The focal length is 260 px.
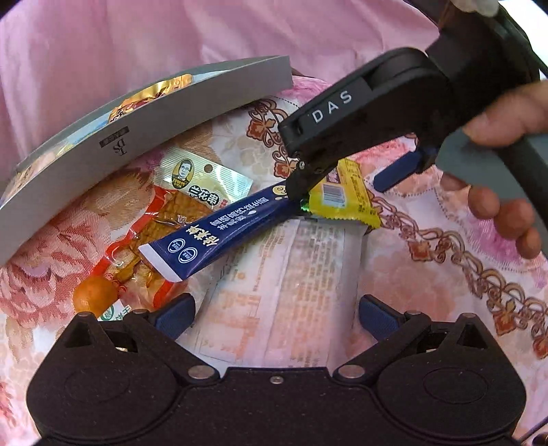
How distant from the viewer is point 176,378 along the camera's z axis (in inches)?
2.31

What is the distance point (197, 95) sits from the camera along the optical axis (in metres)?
0.170

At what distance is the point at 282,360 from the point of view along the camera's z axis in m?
0.110

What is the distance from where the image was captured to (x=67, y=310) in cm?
15.2

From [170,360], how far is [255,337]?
0.061 meters

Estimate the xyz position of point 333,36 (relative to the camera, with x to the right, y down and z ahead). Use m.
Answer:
(0.124, -0.440, 0.426)

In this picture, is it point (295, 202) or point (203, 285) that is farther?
point (295, 202)

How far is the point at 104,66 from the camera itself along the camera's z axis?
0.870ft

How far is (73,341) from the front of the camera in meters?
0.065

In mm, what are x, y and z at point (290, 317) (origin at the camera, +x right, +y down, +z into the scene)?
(7, 39, 123)

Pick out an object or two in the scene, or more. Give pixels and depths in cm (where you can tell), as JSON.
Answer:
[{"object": "pale white packet", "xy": [281, 292], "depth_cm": 13.5}, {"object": "red tofu snack pack", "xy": [160, 233]}, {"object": "floral quilt", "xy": [427, 274], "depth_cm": 15.0}, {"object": "orange round snack", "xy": [94, 294], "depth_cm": 13.4}, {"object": "grey box", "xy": [136, 137], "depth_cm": 15.4}, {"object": "navy stick pack", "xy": [219, 230], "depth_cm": 15.2}]

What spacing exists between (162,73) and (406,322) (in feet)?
1.523

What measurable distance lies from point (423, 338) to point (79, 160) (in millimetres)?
214

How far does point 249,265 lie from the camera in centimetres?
15.1

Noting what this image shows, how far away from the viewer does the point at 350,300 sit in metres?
0.137

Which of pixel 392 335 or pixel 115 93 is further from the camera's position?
pixel 115 93

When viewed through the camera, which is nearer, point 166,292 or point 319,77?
point 166,292

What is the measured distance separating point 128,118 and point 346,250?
6.76 inches
